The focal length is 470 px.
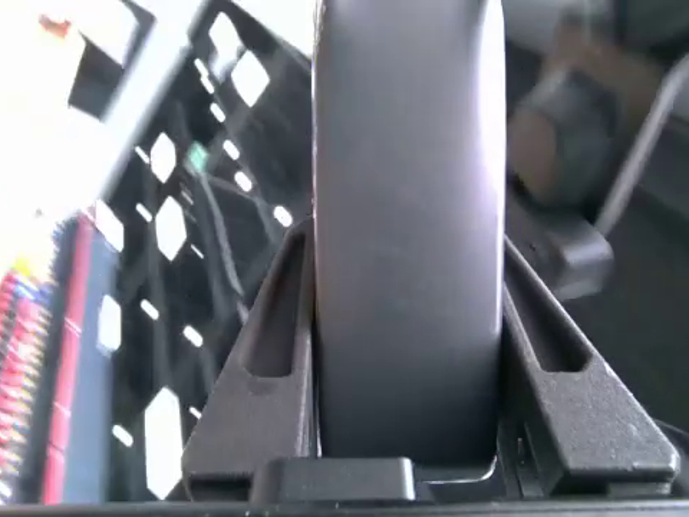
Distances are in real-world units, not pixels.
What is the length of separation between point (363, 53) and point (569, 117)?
13.3 cm

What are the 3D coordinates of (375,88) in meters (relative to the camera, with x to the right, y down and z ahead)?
(0.005, -0.028, 0.077)

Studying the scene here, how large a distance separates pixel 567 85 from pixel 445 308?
0.147 meters

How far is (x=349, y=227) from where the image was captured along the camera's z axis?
79 millimetres

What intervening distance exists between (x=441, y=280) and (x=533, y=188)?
14.0 centimetres

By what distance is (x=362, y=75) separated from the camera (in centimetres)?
7.7

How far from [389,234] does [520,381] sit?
3.2 cm

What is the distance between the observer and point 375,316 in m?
0.081

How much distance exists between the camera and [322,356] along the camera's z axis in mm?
84

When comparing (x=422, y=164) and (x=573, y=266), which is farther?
(x=573, y=266)

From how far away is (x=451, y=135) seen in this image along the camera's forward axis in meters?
0.077

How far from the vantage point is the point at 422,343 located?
0.081 meters

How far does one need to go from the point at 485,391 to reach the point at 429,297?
0.020m

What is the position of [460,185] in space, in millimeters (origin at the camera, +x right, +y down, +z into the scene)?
(19, -12, 77)

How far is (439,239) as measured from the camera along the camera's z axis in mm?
78

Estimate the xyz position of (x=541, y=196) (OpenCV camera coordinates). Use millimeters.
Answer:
(83, -26, 196)

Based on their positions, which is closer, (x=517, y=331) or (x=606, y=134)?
(x=517, y=331)

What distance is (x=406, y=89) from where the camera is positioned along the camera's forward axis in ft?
0.251

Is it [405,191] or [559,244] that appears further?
[559,244]

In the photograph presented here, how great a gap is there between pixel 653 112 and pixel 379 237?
145 millimetres

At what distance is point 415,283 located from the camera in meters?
0.080
